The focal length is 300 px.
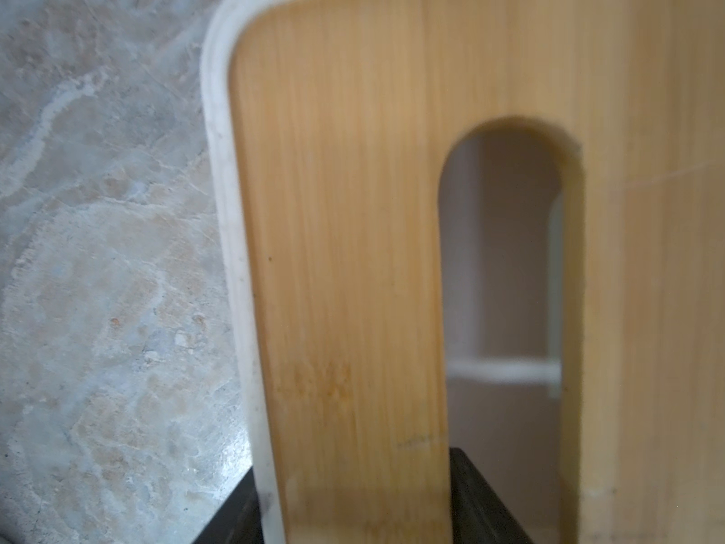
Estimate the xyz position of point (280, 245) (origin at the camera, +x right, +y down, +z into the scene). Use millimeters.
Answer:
(-19, -5, 69)

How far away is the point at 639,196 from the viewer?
7.0 cm

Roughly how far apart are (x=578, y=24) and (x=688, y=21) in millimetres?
23

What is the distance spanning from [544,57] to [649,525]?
0.108 m

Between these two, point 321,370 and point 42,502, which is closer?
point 321,370

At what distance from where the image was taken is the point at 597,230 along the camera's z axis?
7.1 cm

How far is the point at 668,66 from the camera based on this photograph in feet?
0.222

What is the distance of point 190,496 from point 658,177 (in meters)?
0.208

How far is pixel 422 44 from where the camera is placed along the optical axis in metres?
0.067

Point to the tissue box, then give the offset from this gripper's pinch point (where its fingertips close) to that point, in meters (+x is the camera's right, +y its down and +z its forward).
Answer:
(340, 235), offset (-0.005, -0.063, -0.023)

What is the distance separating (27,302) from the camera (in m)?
0.139

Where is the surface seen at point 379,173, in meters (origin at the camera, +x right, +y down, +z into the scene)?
(0.004, -0.020, 0.069)

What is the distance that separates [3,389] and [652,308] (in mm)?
257

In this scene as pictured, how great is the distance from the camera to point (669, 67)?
0.222ft

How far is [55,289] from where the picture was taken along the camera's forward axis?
138mm

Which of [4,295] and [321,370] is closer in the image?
[321,370]

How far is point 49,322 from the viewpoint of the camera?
0.458 feet
